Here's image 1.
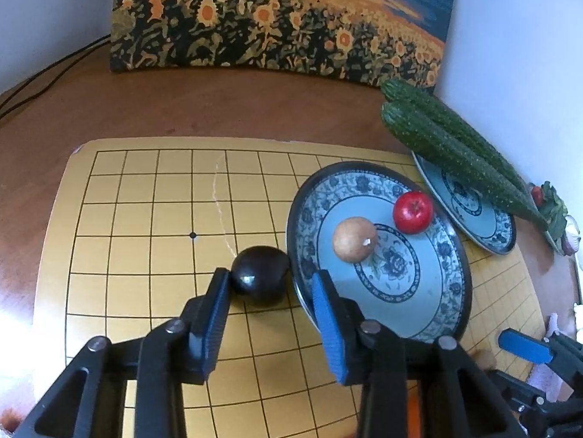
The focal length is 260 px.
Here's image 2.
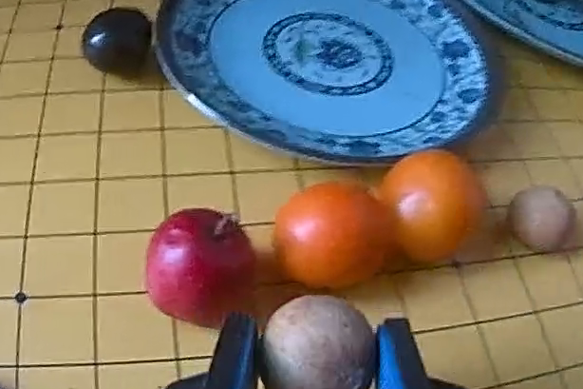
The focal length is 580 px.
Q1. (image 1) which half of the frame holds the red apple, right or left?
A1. right

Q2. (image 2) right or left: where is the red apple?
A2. left

